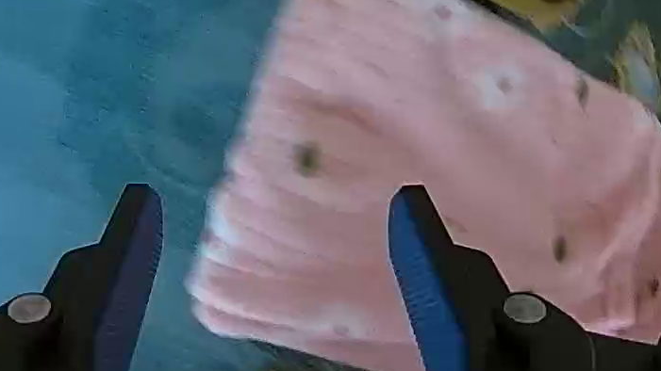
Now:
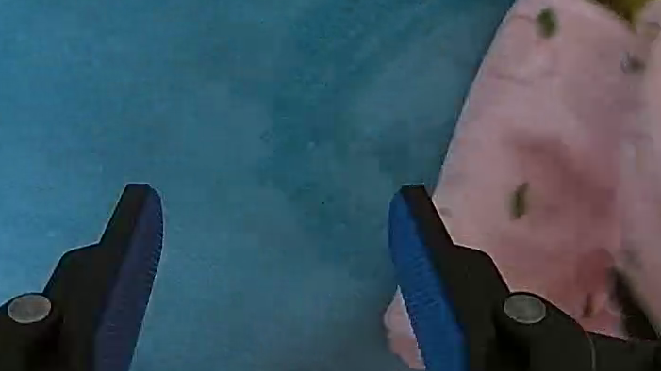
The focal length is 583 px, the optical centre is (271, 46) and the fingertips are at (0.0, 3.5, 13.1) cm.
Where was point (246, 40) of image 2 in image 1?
[44, 22]
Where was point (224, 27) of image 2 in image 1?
[27, 12]
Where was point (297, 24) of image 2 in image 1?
[91, 6]
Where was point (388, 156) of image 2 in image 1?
[188, 124]
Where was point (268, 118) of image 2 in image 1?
[69, 90]
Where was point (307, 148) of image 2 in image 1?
[107, 117]
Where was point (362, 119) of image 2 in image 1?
[160, 90]
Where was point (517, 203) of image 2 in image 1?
[306, 162]
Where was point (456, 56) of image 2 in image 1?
[254, 27]
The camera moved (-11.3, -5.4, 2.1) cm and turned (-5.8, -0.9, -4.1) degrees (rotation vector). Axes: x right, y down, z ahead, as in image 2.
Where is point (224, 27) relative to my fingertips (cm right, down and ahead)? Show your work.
Match in image 1: (27, 12)
Lens distortion: too large to triangulate
Depth by eye ~ 30.8 cm
Right of the camera = (x - centre x) * depth / focal length = (224 - 271) * 30.8 / 583 = -2.5 cm
Down from the camera = (y - centre y) * depth / focal length = (27 - 46) * 30.8 / 583 = -1.0 cm
From the fingertips = (right, down, depth) - fingertips = (-2.5, -1.0, 30.8) - (0.0, 3.5, 13.1) = (-2.5, -4.5, 17.7) cm
Would closing now pinch that exact spot? no
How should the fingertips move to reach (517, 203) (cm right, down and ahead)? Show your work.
Match in image 1: (306, 162)
Lens distortion: too large to triangulate
Depth by eye ~ 26.5 cm
Right of the camera ~ 12.3 cm
Down from the camera ~ 7.9 cm
From the fingertips = (right, down, depth) - fingertips = (12.3, 7.9, 26.5) - (0.0, 3.5, 13.1) = (12.3, 4.4, 13.4) cm
Would closing now pinch that exact spot? no
